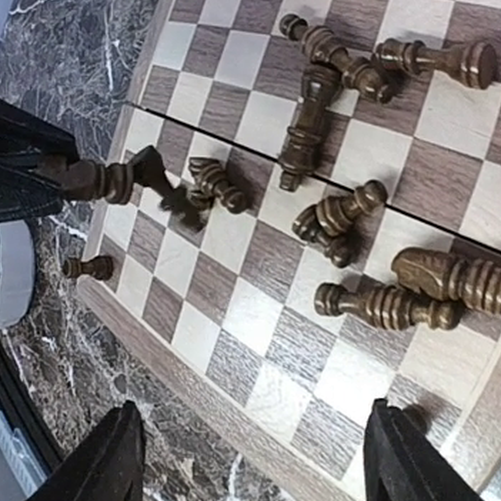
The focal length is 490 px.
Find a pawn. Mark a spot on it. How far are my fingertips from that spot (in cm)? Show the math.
Where the fingertips would meet: pixel (252, 431), depth: about 9.4 cm
Pawn: pixel (387, 307), depth: about 16.8 cm
Ahead = object depth - fingertip depth = 16.8 - 9.4 = 7.4 cm
Right of the fingertips: about 4.9 cm
Down from the fingertips: about -0.7 cm
Total distance = sqrt(ahead^2 + right^2 + down^2) = sqrt(7.4^2 + 4.9^2 + (-0.7)^2) = 8.9 cm
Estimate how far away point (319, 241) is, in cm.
19.6
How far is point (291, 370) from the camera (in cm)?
21.0
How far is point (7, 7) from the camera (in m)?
0.628
